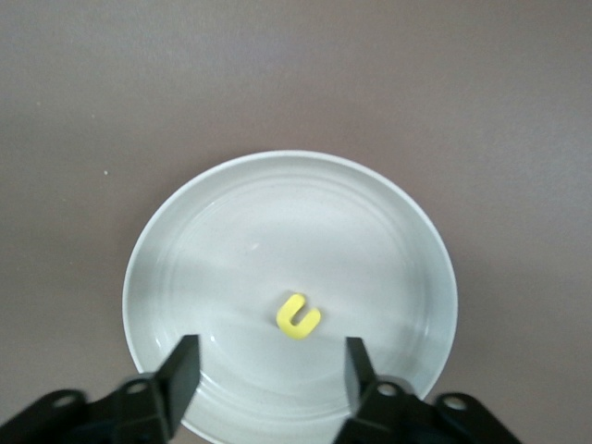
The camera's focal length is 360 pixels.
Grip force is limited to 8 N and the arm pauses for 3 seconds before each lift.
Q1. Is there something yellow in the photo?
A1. Yes, there is a small yellow curved piece.

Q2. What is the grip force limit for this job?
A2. 8 N

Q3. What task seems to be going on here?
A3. The gripper seems to be either picking up a small U-shaped piece from a plate or having just placed it there.

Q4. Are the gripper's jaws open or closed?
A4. The gripper's jaws are open, with a gap between them.

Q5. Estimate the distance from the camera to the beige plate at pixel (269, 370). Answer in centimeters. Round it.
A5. 24 cm

